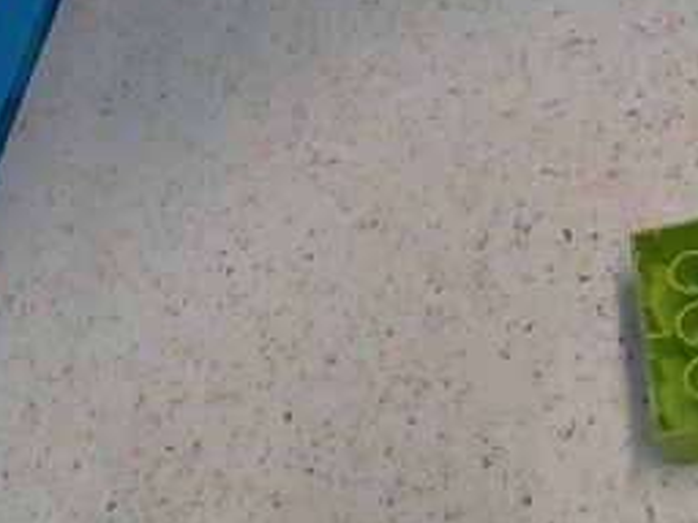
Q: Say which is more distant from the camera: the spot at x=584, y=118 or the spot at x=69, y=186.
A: the spot at x=69, y=186
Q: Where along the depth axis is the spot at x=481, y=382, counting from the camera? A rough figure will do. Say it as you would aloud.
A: thirty-three centimetres
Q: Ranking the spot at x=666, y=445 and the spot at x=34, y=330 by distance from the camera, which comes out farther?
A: the spot at x=34, y=330
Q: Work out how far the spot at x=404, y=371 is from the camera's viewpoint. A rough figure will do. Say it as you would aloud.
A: thirty-five centimetres
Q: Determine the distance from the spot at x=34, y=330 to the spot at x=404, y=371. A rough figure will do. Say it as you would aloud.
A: eighteen centimetres
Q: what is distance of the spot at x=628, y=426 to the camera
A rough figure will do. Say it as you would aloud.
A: thirty-one centimetres
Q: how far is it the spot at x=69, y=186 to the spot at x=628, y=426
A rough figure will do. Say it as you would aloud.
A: twenty-eight centimetres
